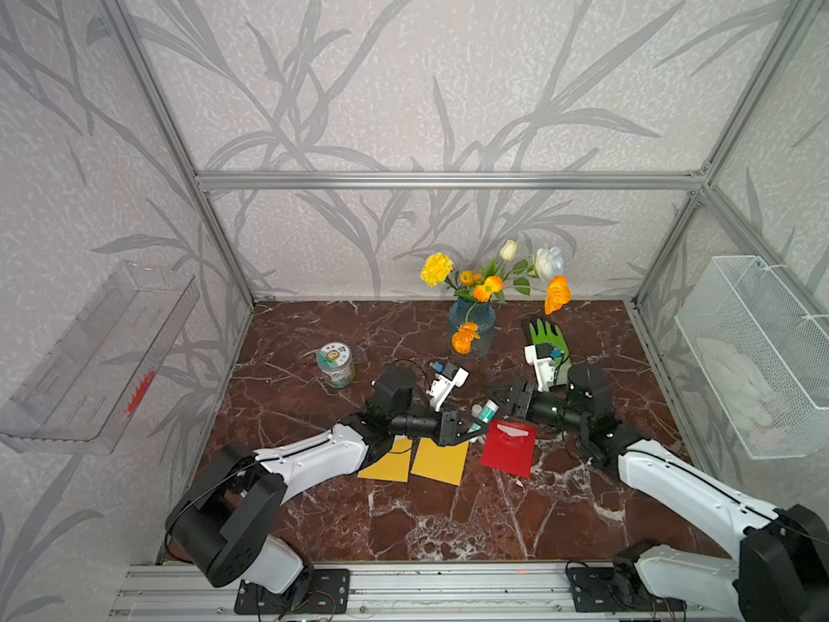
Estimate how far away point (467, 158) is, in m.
0.949
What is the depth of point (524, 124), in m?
0.893
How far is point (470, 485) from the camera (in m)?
0.883
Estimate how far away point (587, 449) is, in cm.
62.7
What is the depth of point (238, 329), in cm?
122.5
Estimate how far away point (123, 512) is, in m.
0.764
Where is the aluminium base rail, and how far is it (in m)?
(136, 591), 0.762 m
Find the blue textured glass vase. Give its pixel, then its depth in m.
(482, 314), 1.014 m
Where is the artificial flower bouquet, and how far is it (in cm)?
(546, 272), 83.2 cm
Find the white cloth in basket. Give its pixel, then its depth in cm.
(736, 381), 78.3 cm
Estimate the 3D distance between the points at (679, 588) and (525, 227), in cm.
83.1
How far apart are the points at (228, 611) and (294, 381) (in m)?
0.495
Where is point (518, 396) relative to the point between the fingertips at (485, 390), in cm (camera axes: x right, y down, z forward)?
4.5, -0.1, -8.5
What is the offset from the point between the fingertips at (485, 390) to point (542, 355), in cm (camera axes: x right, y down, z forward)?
9.8, -7.0, -4.1
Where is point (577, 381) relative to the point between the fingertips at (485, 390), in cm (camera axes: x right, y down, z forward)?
12.0, -3.6, -15.4
